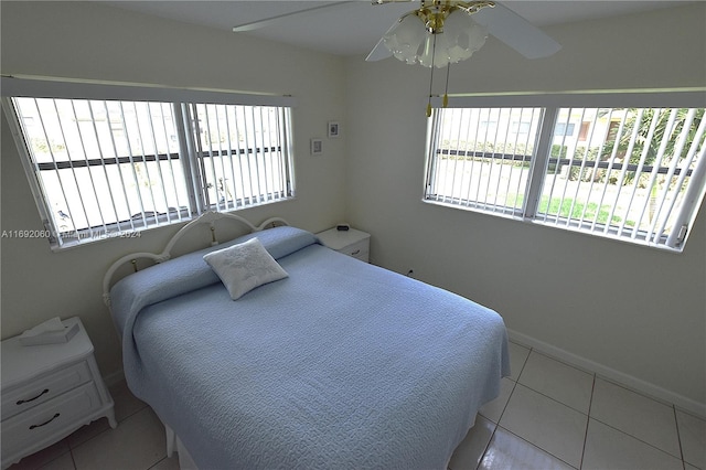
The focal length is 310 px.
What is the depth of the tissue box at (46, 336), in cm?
166.7
